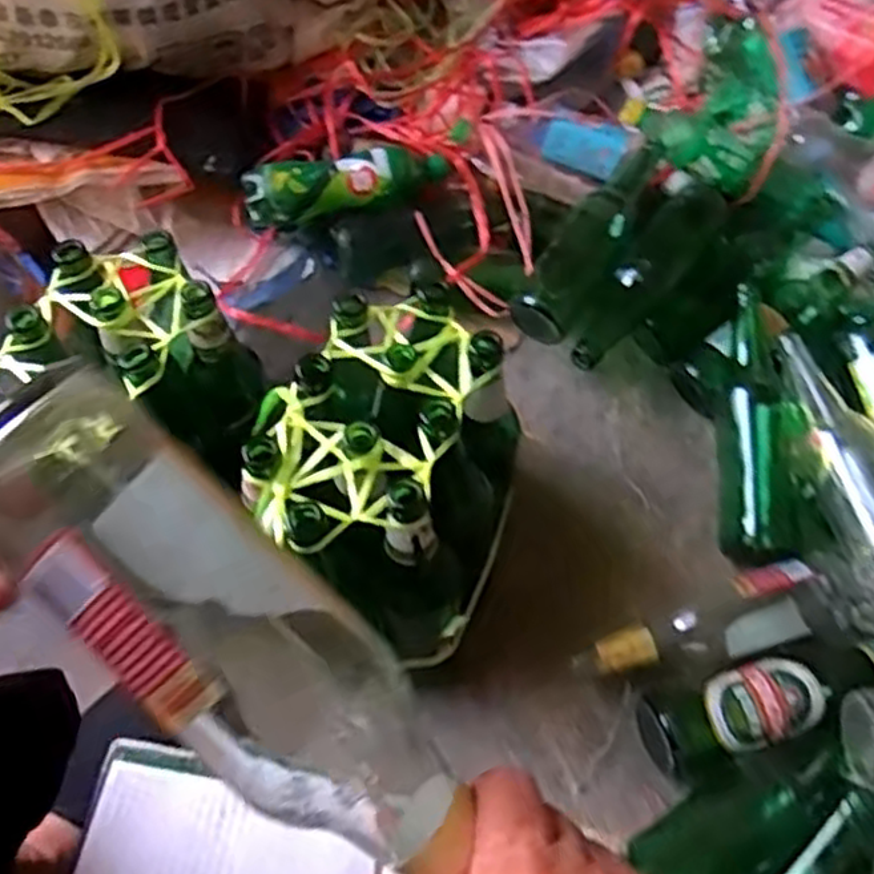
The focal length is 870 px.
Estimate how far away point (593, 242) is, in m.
0.882
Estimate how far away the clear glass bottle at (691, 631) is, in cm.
75.6
